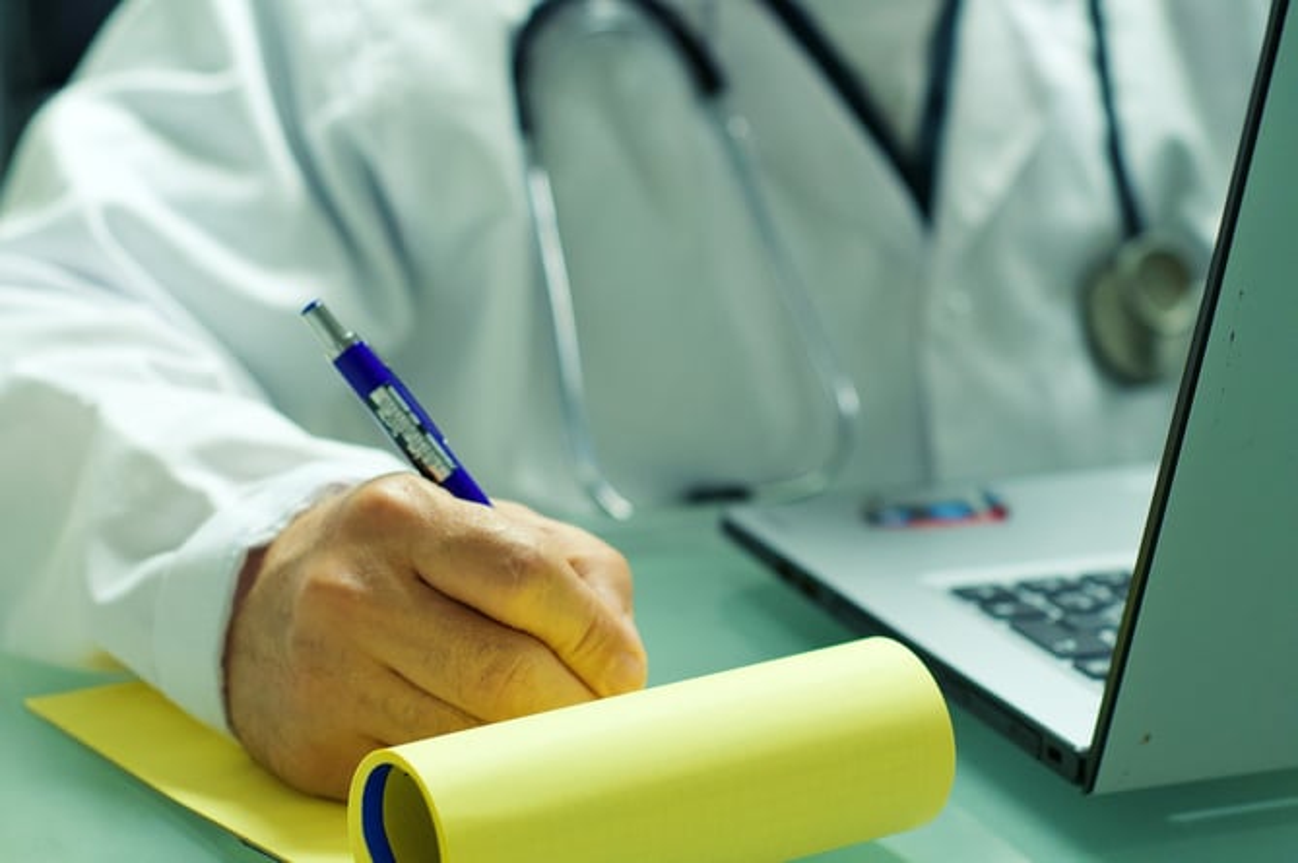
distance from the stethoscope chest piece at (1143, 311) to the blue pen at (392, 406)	429 mm
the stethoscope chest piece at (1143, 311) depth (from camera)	934 mm
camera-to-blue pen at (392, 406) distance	608 mm
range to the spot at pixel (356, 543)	586 mm
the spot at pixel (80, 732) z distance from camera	635 mm
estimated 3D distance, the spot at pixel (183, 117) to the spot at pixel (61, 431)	178 mm
